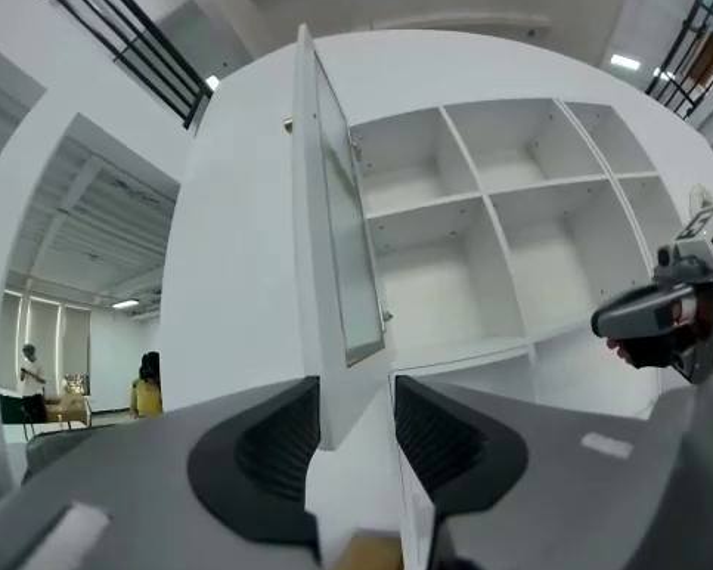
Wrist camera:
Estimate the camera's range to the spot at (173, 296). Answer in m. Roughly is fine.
0.88
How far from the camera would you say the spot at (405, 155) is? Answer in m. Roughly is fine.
0.67
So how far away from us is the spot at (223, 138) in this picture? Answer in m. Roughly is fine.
1.03
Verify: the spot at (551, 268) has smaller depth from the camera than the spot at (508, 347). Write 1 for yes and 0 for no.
0
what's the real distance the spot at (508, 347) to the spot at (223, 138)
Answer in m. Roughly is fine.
1.58
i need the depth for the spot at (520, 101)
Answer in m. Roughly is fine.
0.45
